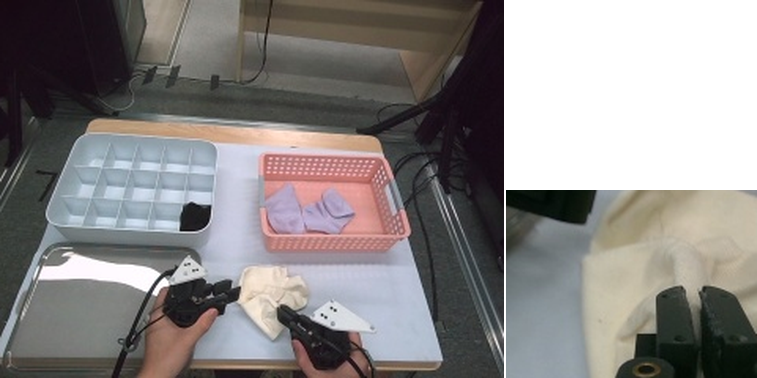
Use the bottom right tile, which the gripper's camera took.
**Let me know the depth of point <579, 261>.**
about 19.4 cm

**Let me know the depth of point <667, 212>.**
about 17.4 cm

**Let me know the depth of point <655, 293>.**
about 12.1 cm

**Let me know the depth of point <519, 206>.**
about 15.0 cm

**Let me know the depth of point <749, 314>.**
about 9.7 cm

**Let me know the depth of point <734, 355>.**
about 7.1 cm

